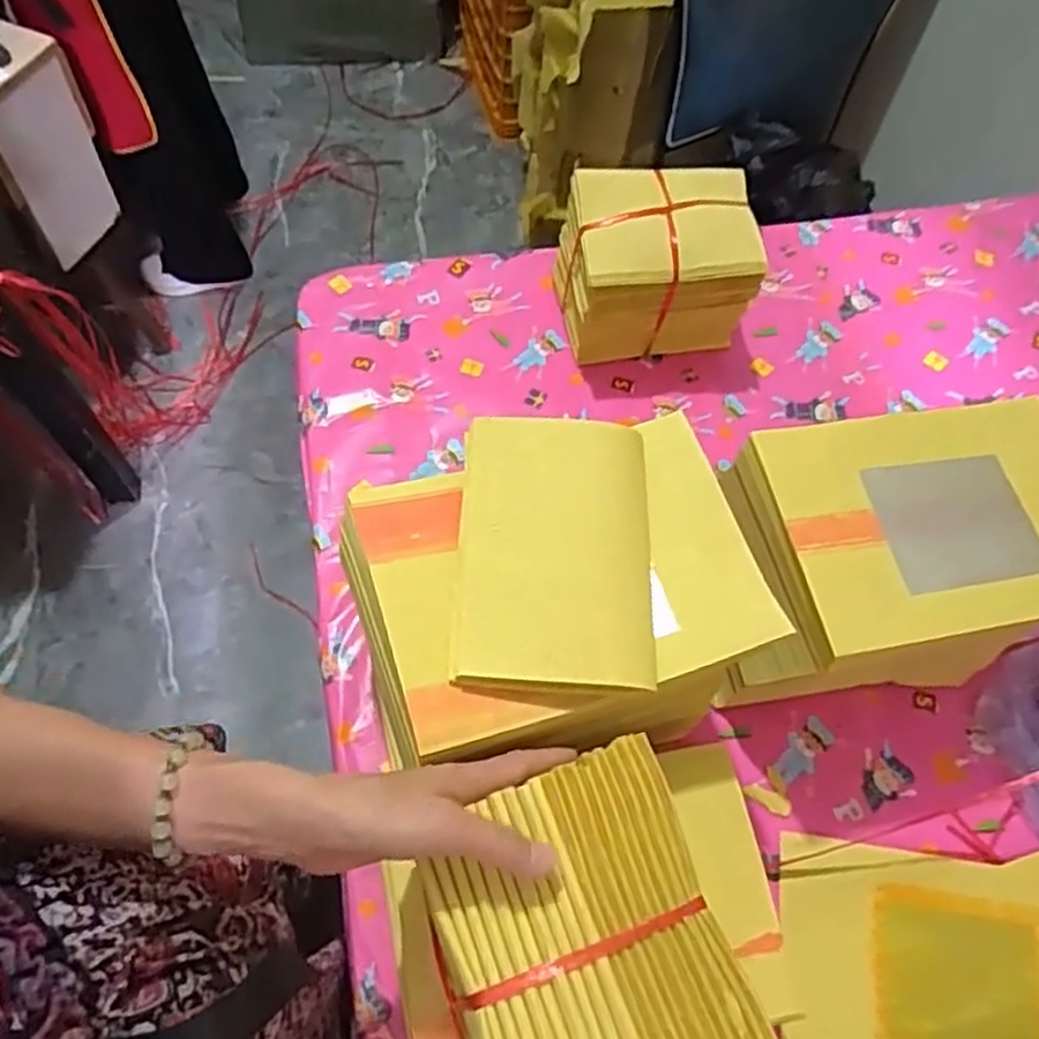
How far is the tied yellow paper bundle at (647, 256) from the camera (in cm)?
77.7
